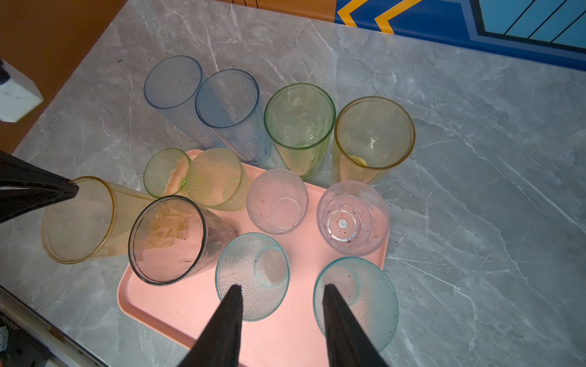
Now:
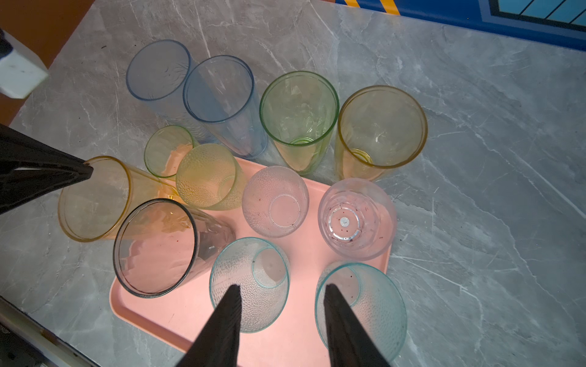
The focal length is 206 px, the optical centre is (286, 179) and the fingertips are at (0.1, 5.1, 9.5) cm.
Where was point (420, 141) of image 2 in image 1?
[409, 146]
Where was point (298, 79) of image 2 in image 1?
[298, 90]
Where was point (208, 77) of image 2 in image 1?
[217, 89]
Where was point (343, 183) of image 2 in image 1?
[340, 186]
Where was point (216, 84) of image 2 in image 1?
[224, 95]
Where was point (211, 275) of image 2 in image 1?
[217, 268]
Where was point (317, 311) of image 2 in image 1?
[316, 308]
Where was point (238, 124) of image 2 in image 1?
[244, 131]
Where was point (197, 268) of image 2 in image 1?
[204, 260]
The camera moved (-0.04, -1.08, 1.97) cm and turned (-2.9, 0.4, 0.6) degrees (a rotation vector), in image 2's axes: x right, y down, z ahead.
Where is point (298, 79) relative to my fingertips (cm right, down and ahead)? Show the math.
Match in image 1: (298, 90)
Lens distortion: small
Corrected for the turn = (298, 90) rotated by (2.9, -0.4, -0.6) degrees = (296, 77)
Parallax in x = 296 − 298 = -2 px, too small to triangulate
Estimated depth ≈ 22.7 cm
Right of the camera ≈ 1.3 cm
Down from the camera ≈ -10.3 cm
Offset = (right, down, depth) − fingertips = (1.3, -10.3, 22.7) − (0.1, 5.1, 9.5) = (1.2, -15.4, 13.2) cm
If I closed now, would that point be between the fingertips? no
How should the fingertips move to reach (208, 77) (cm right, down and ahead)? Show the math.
Match in image 1: (217, 89)
Lens distortion: small
Corrected for the turn = (217, 89) rotated by (2.9, -0.4, -0.6) degrees = (213, 77)
Parallax in x = 213 − 208 = 5 px, too small to triangulate
Estimated depth ≈ 25.2 cm
Right of the camera ≈ -9.6 cm
Down from the camera ≈ -11.6 cm
Offset = (right, down, depth) − fingertips = (-9.6, -11.6, 25.2) − (0.1, 5.1, 9.5) = (-9.7, -16.7, 15.7) cm
If I closed now, would that point be between the fingertips? no
